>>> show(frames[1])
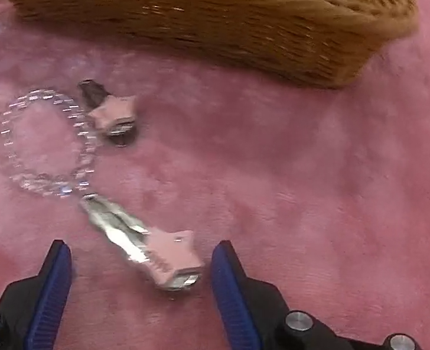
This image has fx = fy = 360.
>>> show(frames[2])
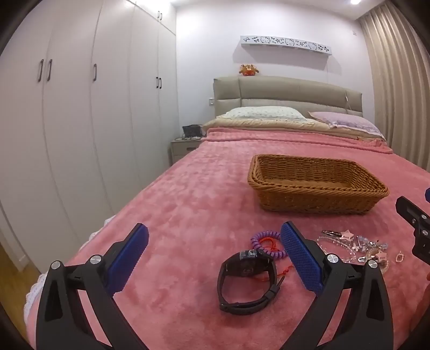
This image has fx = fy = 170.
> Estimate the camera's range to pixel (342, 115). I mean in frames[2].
Close to 1.081 metres.
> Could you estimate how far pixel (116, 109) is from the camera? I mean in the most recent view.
0.964 metres from the camera.
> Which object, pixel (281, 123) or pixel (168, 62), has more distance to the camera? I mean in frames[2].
Probably pixel (168, 62).
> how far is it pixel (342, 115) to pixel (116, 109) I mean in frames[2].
That's roughly 1.861 metres.
